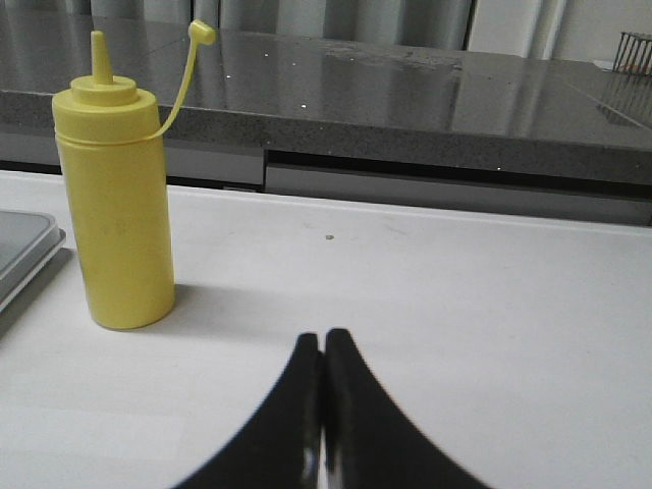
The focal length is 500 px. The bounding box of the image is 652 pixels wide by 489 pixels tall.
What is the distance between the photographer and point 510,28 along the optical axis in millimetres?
1049

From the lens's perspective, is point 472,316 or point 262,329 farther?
point 472,316

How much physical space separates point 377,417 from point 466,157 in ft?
1.668

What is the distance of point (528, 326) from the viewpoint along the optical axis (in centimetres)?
41.1

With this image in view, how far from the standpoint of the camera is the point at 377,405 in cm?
8.3

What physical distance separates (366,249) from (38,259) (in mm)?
285

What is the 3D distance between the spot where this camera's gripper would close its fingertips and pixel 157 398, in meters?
0.239

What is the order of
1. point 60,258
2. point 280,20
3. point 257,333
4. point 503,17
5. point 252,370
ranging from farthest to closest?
point 280,20 > point 503,17 > point 60,258 > point 257,333 > point 252,370

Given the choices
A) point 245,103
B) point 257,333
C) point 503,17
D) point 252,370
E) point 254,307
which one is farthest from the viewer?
point 503,17

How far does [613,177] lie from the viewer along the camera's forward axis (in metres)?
0.553

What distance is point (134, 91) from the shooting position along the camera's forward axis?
0.315m

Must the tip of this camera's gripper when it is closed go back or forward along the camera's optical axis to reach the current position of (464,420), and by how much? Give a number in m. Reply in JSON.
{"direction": "forward", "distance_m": 0.205}

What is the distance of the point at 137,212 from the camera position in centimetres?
32.7

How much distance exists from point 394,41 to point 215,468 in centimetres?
113.5

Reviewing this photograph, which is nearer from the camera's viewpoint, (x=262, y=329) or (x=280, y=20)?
(x=262, y=329)

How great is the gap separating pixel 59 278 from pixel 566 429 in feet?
1.286

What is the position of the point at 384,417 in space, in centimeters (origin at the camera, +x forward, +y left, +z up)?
(7.9, -1.0, -2.9)

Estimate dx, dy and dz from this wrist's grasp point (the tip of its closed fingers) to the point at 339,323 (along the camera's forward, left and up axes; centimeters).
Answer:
(28.1, -1.0, -4.0)

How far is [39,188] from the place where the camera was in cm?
56.4

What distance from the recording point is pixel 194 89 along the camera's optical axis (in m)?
0.618

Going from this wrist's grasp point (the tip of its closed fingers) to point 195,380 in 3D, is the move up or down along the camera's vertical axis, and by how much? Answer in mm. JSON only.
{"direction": "down", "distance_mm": 66}

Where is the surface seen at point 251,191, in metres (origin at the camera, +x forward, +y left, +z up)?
(0.608, 0.087, 0.051)

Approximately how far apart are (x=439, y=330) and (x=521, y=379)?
0.224 ft

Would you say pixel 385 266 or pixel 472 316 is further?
pixel 385 266

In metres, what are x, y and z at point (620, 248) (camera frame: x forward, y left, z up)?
(0.543, -0.319, -0.016)

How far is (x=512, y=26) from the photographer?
3.436 ft

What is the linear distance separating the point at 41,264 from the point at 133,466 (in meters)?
0.197
